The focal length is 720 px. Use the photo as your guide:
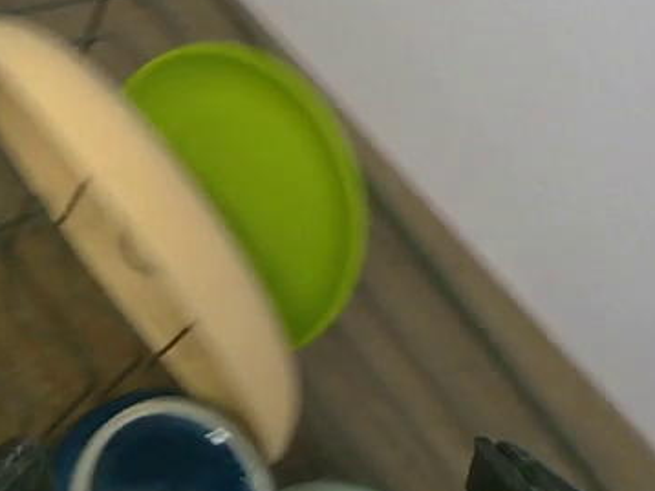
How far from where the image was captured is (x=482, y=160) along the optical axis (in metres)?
0.528

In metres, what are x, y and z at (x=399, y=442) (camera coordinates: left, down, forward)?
(-0.041, 0.115, 0.428)

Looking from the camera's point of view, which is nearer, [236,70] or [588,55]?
[236,70]

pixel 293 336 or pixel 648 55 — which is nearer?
pixel 293 336

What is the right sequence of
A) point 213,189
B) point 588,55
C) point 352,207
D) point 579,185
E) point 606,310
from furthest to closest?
point 606,310 > point 579,185 > point 588,55 > point 213,189 > point 352,207

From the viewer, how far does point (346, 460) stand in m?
0.401

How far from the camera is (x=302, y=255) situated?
319 mm

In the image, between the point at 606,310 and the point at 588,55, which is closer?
the point at 588,55

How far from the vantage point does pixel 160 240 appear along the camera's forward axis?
0.603 feet

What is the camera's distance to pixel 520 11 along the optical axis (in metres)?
0.461

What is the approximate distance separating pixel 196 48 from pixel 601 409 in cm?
41.4

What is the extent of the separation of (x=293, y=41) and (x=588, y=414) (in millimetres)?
356

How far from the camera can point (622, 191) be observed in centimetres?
48.7

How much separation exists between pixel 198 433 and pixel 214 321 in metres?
0.065

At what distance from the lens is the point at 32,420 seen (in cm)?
31.0

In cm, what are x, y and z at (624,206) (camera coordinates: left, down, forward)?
(-19.4, -2.6, 49.1)

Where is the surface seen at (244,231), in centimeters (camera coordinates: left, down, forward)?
(3.8, -0.6, 32.3)

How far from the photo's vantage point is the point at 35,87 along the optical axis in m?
0.192

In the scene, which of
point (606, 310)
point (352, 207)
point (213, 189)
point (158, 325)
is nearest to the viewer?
point (352, 207)

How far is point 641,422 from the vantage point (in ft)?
1.871

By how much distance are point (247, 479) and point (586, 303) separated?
372 millimetres

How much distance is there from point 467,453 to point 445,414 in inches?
1.03

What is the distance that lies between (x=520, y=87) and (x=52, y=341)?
13.26 inches
